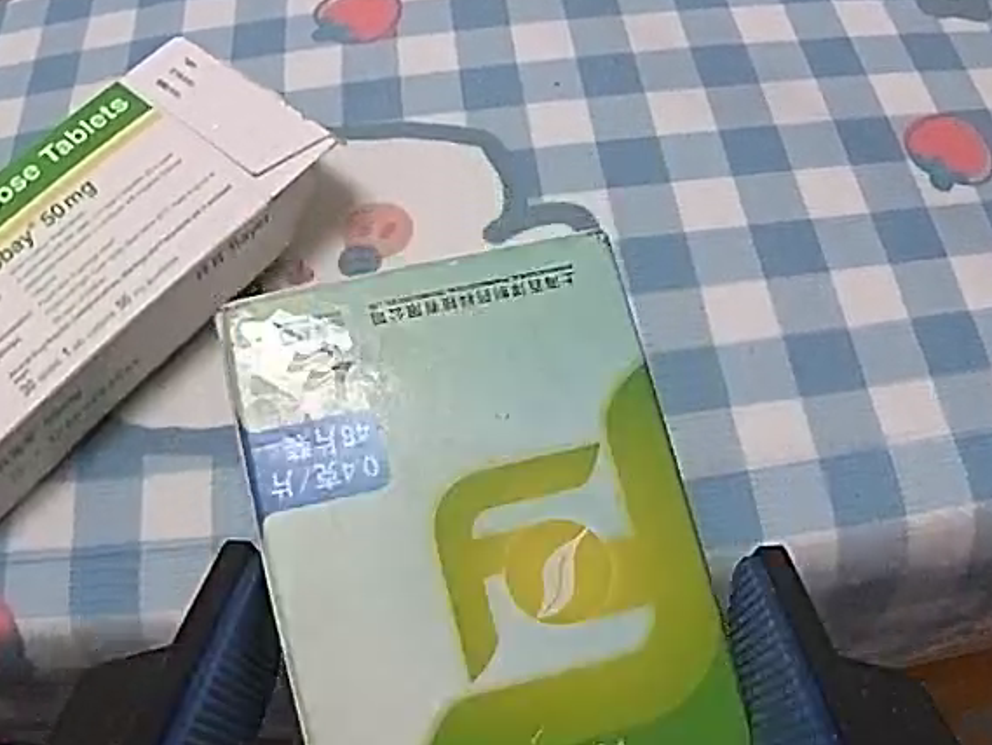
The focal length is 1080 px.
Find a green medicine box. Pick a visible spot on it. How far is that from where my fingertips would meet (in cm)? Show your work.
Where the fingertips would meet: at (524, 604), depth ≈ 12.9 cm
Green medicine box: at (483, 553), depth ≈ 11.5 cm
Forward = object depth − fingertip depth = 11.5 − 12.9 = -1.4 cm
Right of the fingertips ≈ -0.5 cm
Down from the fingertips ≈ -1.0 cm
Straight-line distance = √(forward² + right² + down²) = √((-1.4)² + (-0.5)² + (-1.0)²) = 1.8 cm
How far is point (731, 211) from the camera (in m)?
0.242
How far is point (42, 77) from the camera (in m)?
0.275
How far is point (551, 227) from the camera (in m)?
0.241
